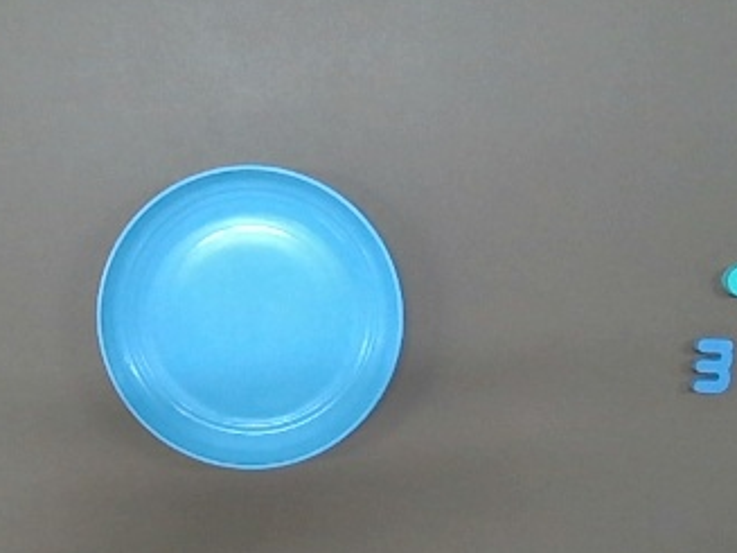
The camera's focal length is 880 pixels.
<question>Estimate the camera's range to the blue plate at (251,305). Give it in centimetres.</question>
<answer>57.5 centimetres</answer>
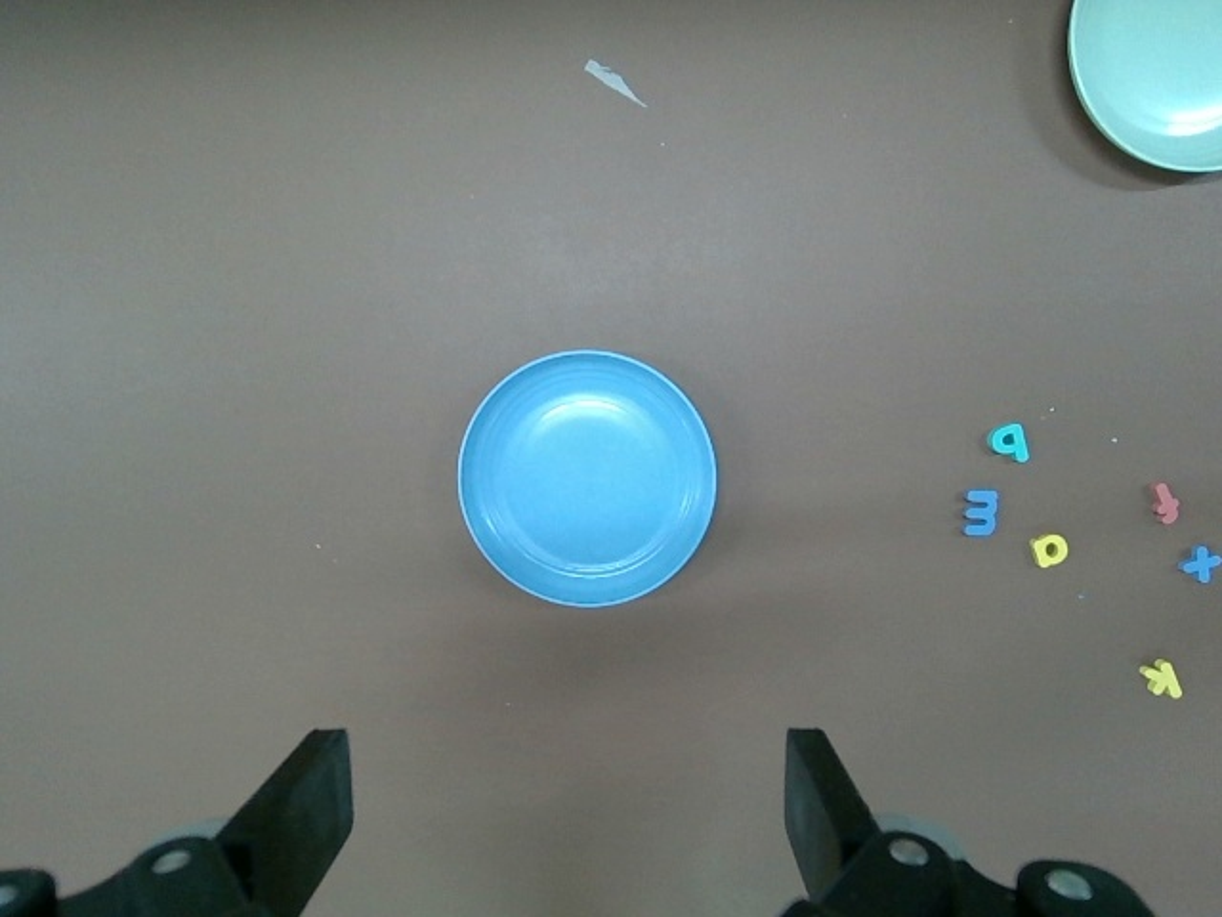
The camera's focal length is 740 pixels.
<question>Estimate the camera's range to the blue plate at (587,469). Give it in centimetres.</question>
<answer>57.5 centimetres</answer>
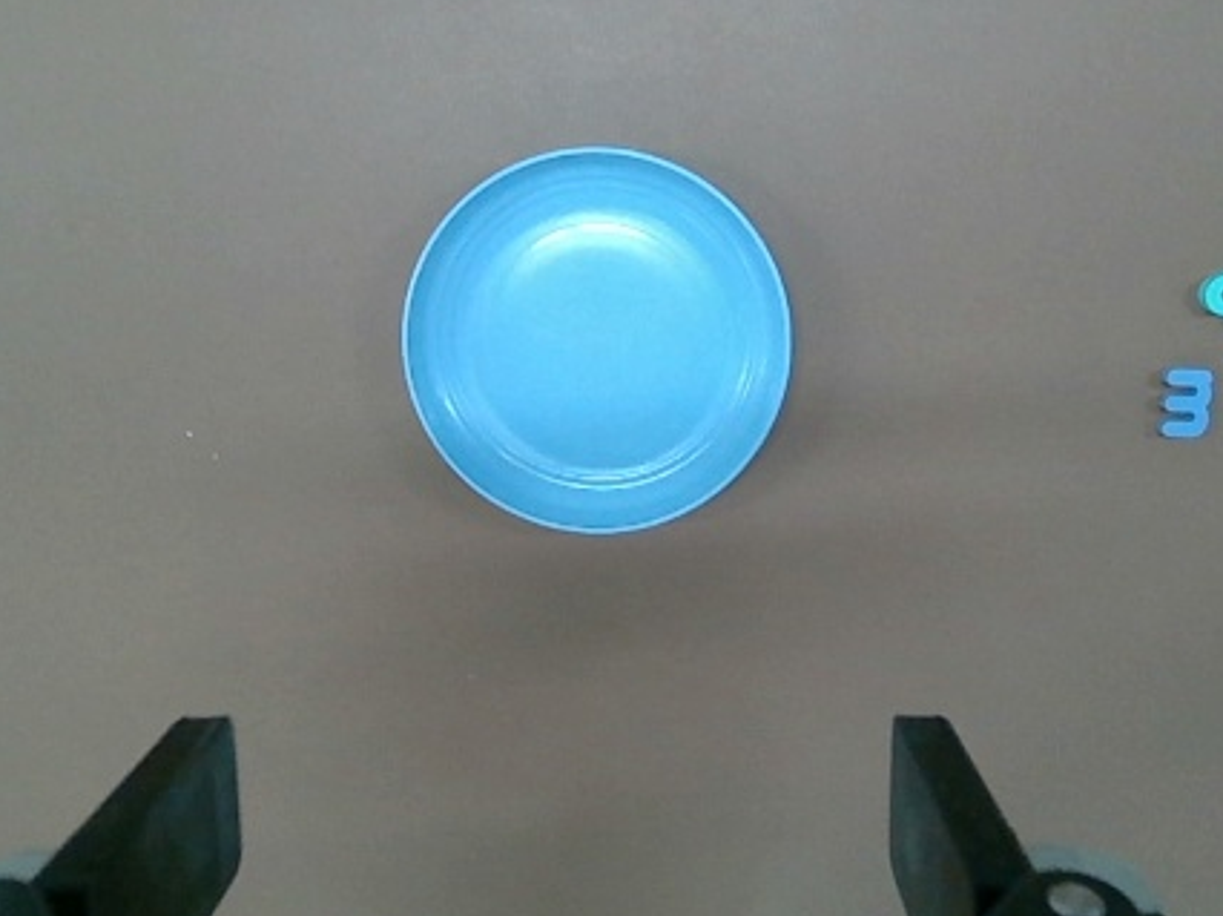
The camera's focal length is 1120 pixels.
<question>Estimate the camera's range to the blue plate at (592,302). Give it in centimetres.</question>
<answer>57.4 centimetres</answer>
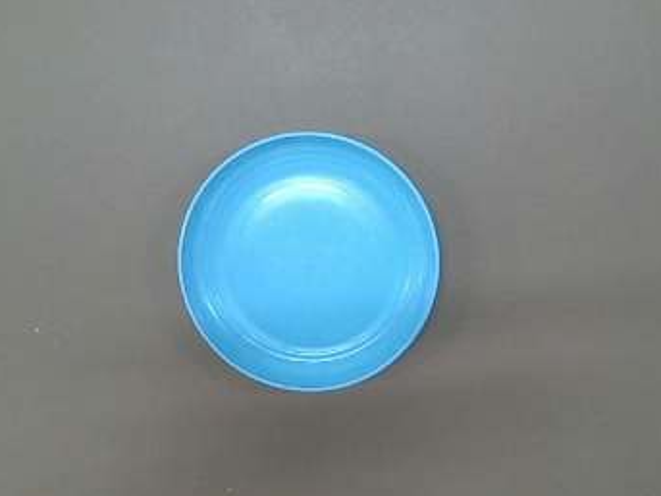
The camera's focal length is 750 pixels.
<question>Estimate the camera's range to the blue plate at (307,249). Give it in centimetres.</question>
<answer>57.5 centimetres</answer>
